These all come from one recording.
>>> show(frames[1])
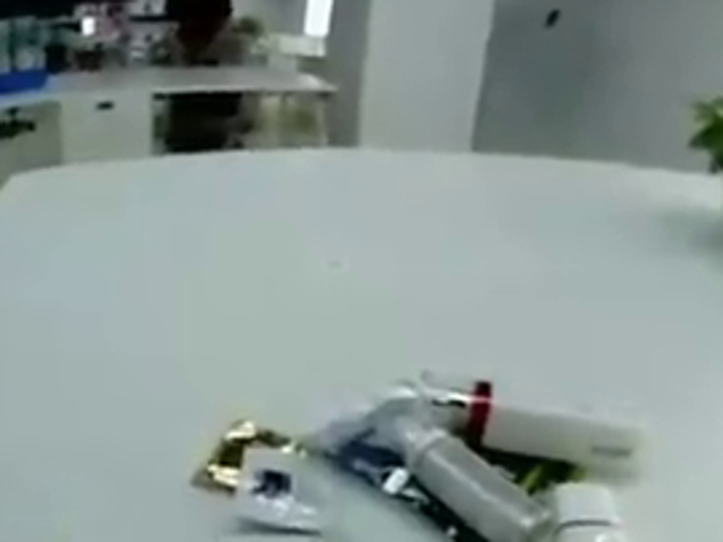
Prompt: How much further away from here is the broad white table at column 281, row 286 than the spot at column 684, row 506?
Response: 0.8 feet

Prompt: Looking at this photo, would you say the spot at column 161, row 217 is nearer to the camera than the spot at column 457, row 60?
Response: yes

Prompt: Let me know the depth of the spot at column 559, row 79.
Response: 10.0 feet

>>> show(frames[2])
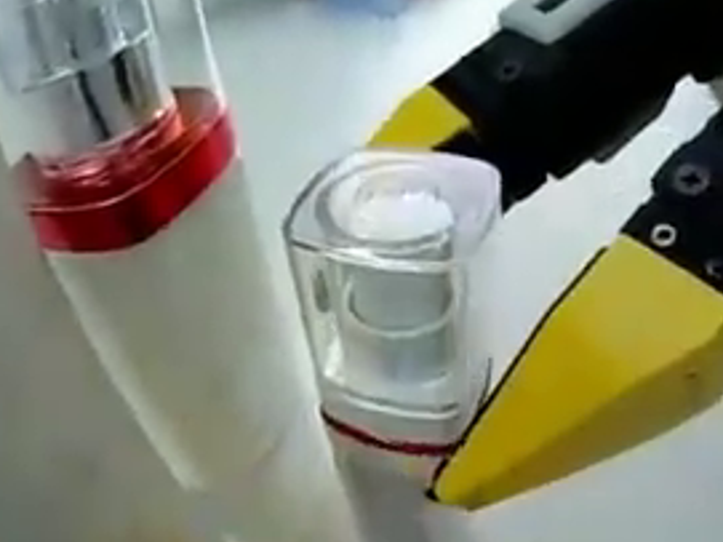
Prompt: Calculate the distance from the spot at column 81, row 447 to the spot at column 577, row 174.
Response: 1.0 feet

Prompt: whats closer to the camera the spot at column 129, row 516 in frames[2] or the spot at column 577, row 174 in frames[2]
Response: the spot at column 129, row 516 in frames[2]

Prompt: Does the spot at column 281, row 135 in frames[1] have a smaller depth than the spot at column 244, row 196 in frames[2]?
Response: no

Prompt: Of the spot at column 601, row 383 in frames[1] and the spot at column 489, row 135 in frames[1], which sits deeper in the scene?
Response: the spot at column 489, row 135 in frames[1]

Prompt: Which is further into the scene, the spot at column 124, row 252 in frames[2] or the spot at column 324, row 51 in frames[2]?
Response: the spot at column 324, row 51 in frames[2]

